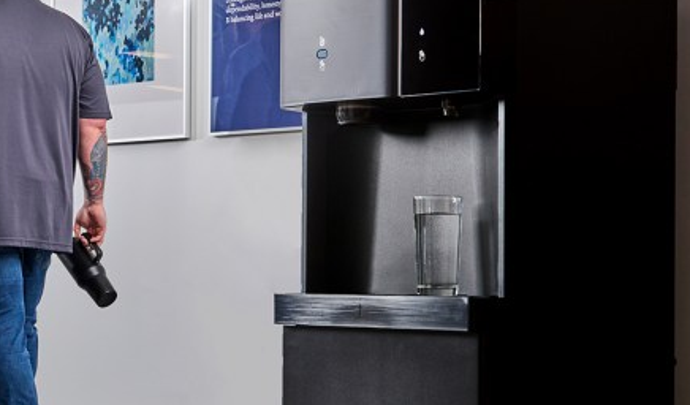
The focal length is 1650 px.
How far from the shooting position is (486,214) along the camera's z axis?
2111 millimetres

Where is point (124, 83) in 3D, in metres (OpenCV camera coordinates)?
(-0.66, -0.36, 4.95)

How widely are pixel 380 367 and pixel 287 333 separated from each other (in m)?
0.16

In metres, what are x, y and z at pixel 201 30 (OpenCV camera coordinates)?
(-0.41, -0.49, 4.70)

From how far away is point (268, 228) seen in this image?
14.8 feet

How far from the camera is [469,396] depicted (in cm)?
201

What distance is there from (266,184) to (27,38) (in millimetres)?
804

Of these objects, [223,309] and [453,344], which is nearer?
[453,344]

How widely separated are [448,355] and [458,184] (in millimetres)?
244

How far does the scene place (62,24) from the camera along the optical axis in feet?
13.7

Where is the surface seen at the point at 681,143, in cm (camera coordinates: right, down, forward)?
(47, -8, 237)

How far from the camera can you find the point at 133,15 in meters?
4.91

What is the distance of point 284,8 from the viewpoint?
7.21 ft

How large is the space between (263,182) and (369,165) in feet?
7.51

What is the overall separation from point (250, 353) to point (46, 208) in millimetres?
800

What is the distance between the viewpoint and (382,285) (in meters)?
2.24

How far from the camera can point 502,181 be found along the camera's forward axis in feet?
6.67

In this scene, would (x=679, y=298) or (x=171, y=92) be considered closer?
(x=679, y=298)

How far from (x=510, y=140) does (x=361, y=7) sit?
0.84 feet

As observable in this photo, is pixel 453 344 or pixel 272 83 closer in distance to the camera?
pixel 453 344

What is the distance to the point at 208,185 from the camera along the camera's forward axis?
4687mm
